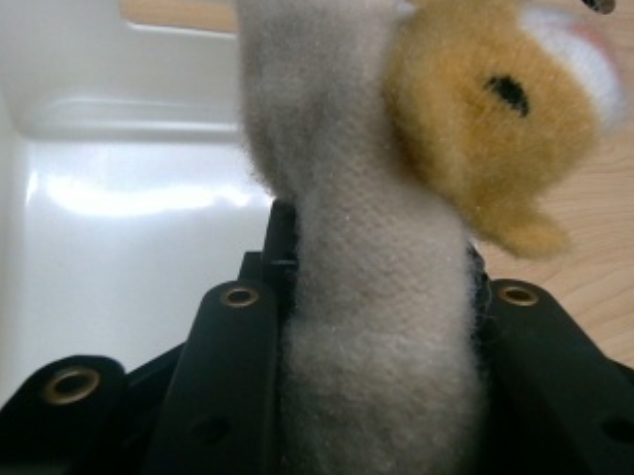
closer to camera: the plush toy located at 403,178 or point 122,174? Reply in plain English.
The plush toy located at 403,178 is closer.
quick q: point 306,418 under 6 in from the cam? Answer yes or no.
Yes.
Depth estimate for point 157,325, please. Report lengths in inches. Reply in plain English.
Roughly 9.0 in.
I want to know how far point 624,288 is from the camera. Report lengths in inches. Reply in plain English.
Approximately 12.9 in.
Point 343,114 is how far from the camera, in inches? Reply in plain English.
I'd estimate 2.9 in.
